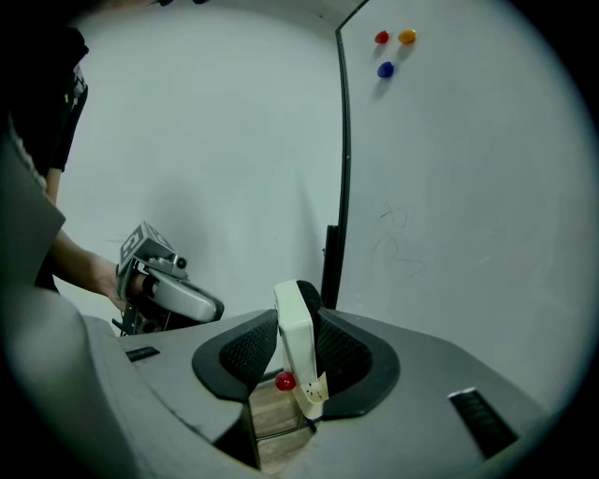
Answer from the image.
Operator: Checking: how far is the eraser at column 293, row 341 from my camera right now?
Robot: 9 centimeters
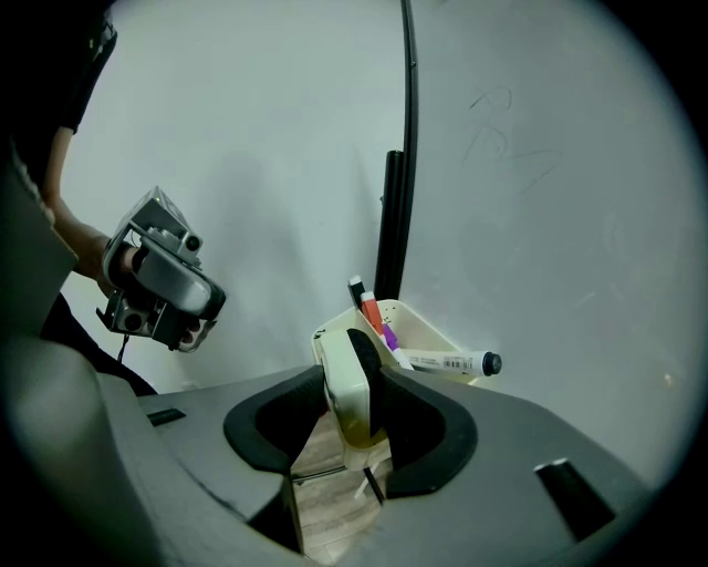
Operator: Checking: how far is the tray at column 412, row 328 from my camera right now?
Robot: 17 centimeters
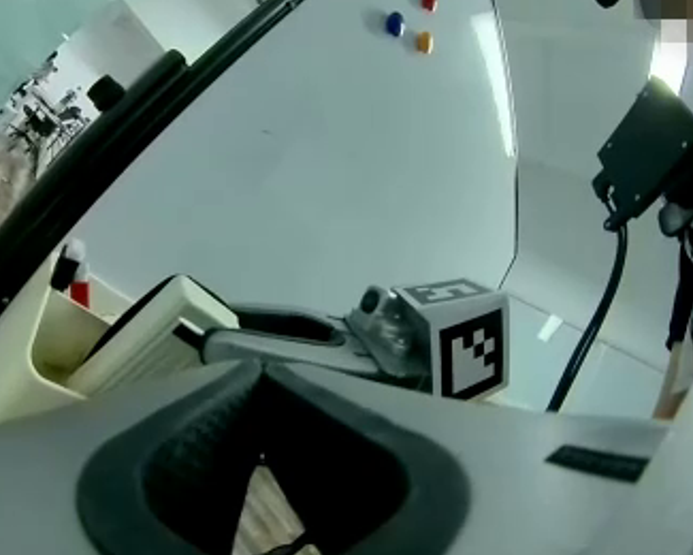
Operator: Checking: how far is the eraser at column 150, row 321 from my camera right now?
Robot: 16 centimeters
